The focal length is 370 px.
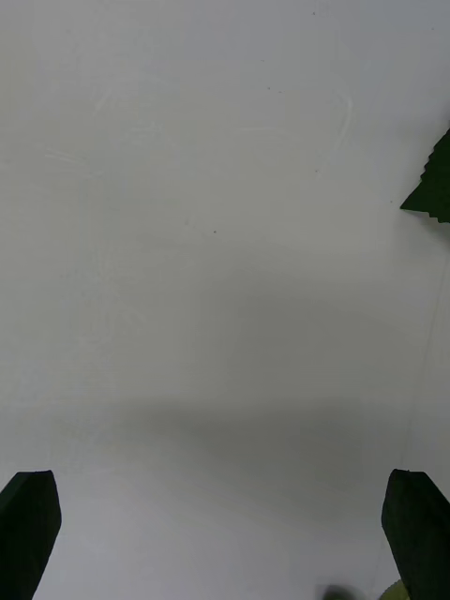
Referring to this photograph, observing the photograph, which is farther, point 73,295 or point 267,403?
point 267,403

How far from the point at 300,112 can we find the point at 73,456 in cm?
20.1

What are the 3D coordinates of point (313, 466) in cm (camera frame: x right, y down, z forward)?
(5.3, 9.7, 21.4)

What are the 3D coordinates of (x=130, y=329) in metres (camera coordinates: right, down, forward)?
(-0.043, 0.014, 0.172)

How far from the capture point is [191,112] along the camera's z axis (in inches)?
5.56

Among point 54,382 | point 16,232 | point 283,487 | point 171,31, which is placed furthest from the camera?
point 283,487

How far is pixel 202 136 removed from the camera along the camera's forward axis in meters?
0.14

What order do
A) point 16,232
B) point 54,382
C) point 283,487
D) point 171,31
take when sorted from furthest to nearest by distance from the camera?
point 283,487, point 54,382, point 16,232, point 171,31

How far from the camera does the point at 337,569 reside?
9.89 inches

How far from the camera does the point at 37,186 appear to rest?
146mm

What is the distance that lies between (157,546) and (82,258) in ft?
0.61

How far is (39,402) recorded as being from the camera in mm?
183

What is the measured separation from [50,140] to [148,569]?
0.837 feet

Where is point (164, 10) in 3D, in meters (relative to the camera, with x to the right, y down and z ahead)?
(-0.021, -0.103, 0.129)

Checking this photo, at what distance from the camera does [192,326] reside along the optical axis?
17.5cm

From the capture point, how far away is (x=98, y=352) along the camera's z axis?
17.5cm

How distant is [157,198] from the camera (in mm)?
152

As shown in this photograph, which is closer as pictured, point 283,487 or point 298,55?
point 298,55

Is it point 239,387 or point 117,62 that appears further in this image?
point 239,387

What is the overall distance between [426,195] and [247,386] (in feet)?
0.40

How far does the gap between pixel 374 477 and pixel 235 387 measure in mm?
111

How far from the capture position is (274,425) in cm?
20.0

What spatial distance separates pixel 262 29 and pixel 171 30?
33mm
